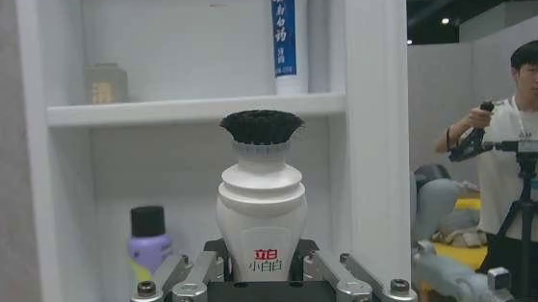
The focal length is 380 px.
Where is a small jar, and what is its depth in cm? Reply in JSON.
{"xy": [105, 83], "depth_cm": 35.1}
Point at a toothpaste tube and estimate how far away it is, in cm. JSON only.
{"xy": [287, 4], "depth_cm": 36.3}
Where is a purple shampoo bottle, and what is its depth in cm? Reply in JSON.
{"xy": [149, 243], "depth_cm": 36.3}
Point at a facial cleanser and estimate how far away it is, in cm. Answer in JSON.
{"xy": [262, 211], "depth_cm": 17.4}
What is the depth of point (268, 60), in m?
0.40
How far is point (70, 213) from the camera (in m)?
0.36
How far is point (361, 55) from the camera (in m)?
0.30
